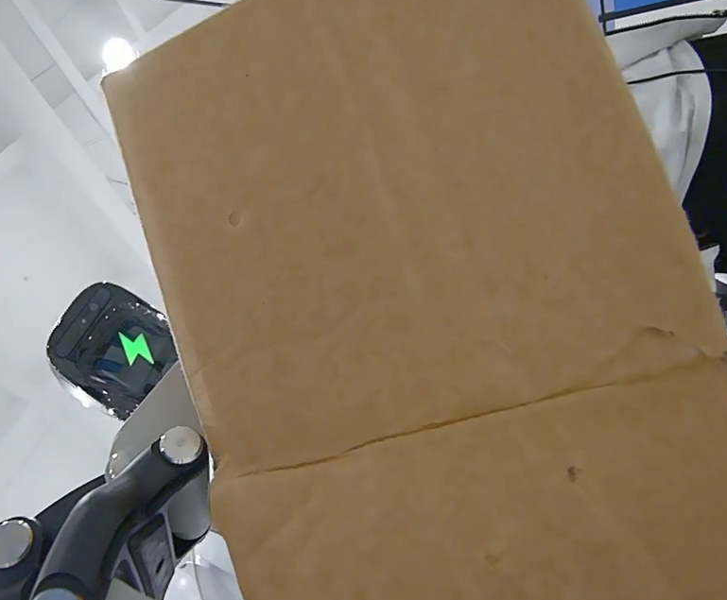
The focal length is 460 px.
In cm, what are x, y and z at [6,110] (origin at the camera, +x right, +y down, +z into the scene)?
(-322.3, -176.1, 345.6)

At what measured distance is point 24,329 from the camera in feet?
11.760

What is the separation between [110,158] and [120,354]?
4400mm

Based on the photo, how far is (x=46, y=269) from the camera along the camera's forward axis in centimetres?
374.3

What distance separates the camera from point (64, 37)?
11.888 ft

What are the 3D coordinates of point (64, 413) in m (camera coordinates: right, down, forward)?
(-2.929, 1.141, 3.816)

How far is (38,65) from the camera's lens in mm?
3544

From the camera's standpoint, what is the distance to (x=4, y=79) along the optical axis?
3303mm

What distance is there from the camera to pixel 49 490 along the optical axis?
3.694 m

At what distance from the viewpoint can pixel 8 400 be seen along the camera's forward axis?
11.359 ft

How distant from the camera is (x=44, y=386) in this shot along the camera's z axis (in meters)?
3.703

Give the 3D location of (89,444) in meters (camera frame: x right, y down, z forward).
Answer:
(-2.779, 1.500, 3.994)

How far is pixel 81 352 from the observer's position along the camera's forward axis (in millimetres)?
506
